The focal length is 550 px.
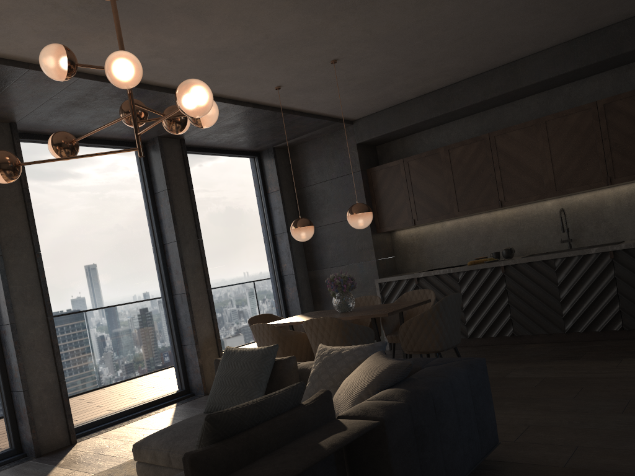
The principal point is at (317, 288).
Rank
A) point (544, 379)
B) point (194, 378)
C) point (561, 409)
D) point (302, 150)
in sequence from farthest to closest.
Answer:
point (302, 150) → point (194, 378) → point (544, 379) → point (561, 409)

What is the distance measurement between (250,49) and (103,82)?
1224mm

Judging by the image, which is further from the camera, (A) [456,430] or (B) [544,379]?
(B) [544,379]

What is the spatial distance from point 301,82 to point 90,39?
2.16 m

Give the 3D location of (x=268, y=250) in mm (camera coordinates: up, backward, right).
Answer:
(544, -7821, -695)

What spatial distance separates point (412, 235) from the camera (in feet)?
24.4

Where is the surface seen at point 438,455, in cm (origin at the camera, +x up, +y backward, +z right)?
(-77, -252, 56)

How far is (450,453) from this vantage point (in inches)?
103

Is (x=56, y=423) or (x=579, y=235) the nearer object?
(x=56, y=423)

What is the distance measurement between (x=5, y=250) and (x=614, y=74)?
20.4ft

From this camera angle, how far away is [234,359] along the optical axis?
3.74m

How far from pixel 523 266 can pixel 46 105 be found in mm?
4955

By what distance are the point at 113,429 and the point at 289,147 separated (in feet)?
14.8

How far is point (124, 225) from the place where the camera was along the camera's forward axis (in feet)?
20.0

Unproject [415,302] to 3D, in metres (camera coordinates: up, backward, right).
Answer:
(-0.13, -5.02, 0.90)

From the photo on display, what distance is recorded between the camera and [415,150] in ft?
23.7

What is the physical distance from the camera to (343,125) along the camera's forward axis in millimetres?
7148

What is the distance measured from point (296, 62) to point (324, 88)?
89 centimetres

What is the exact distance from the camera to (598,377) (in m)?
4.34

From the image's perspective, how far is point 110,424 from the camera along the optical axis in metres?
5.58

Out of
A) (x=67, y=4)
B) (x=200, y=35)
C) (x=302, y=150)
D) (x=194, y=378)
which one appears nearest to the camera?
(x=67, y=4)

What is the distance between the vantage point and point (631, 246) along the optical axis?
209 inches

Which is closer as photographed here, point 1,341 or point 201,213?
point 1,341
